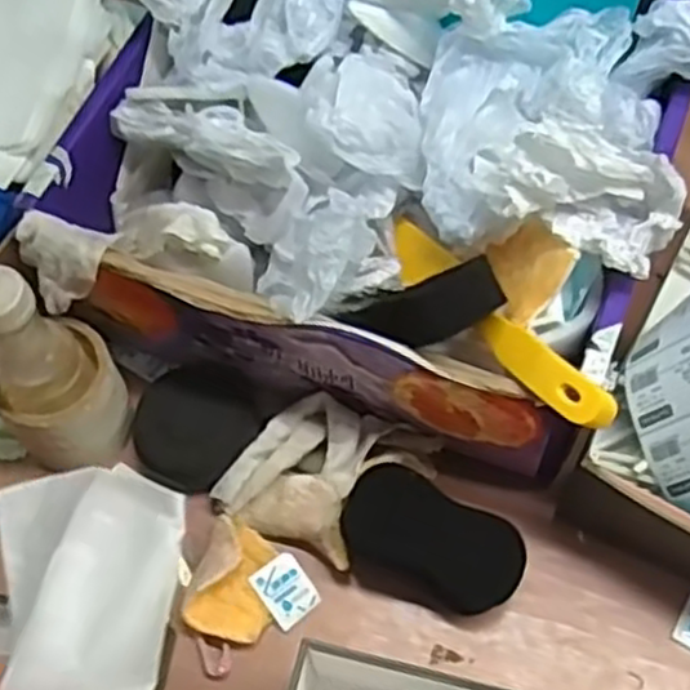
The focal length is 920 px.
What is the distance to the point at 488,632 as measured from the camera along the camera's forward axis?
2.015ft

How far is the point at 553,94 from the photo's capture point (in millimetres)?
604

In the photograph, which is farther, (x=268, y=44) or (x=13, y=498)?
(x=268, y=44)

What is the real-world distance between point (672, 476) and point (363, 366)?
0.22 m

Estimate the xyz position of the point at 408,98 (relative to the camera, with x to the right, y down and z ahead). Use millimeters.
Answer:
(42, -162, 635)

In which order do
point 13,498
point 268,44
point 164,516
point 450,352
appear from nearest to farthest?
point 164,516
point 13,498
point 450,352
point 268,44

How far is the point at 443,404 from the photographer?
2.019ft

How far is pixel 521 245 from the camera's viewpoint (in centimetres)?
60.2

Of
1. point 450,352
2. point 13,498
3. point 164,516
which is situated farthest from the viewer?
point 450,352

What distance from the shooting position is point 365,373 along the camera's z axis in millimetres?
628

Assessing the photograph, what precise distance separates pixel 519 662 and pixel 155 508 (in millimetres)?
285

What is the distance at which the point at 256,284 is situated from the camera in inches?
25.49

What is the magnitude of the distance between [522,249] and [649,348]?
128mm

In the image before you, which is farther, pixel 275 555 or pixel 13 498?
pixel 275 555

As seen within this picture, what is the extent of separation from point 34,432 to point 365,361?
24.4 centimetres

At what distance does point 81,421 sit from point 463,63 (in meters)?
0.36

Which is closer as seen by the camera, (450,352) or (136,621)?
(136,621)

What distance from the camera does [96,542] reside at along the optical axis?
18.66 inches

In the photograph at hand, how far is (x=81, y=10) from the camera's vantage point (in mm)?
782

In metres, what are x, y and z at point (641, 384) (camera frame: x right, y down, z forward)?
(0.206, 0.029, 0.643)

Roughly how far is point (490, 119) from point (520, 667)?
1.201 ft

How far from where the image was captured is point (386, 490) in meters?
0.62

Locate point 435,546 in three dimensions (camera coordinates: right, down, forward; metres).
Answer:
(0.062, 0.138, 0.617)
